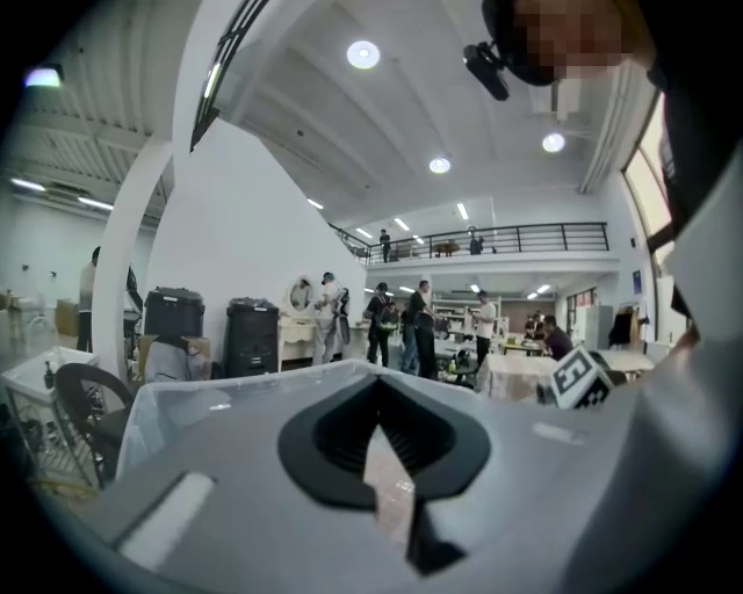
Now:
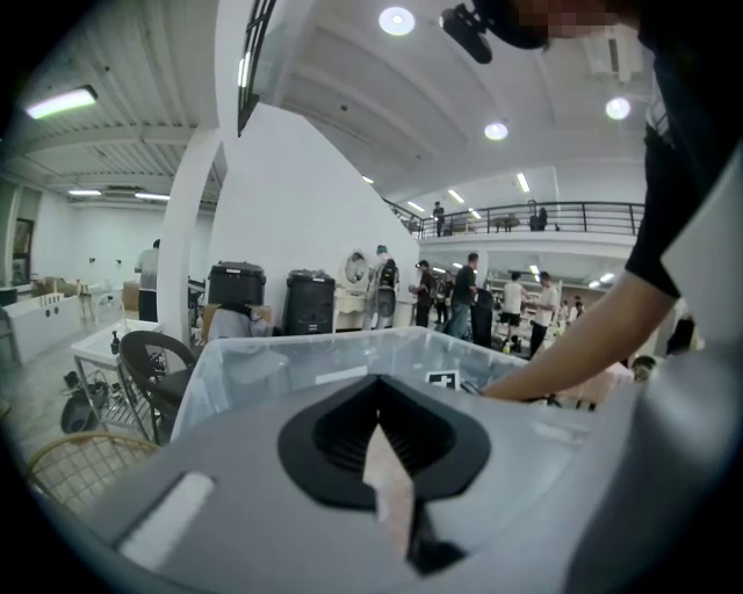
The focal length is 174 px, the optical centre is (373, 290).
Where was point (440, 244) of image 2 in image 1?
[387, 269]
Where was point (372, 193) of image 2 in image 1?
[319, 219]
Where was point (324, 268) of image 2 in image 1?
[267, 297]
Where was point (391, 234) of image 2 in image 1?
[338, 261]
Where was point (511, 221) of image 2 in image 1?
[451, 246]
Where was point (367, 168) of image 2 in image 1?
[317, 195]
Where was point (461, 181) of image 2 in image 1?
[406, 210]
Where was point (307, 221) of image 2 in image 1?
[251, 246]
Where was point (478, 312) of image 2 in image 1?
[422, 333]
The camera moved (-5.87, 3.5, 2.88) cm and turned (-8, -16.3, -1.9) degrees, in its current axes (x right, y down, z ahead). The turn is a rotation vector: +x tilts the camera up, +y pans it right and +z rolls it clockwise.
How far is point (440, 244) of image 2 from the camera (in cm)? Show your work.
Match in image 1: (387, 269)
Lens distortion: small
With the camera's turn undone = (387, 269) rotated by (8, 16.3, 1.9) degrees = (442, 243)
Disparity in x = 442 - 440 = 2 px, too small to triangulate
Estimated depth: about 584.2 cm
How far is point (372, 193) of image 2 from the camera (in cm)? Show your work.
Match in image 1: (319, 219)
Lens distortion: too large to triangulate
Estimated depth: about 319.2 cm
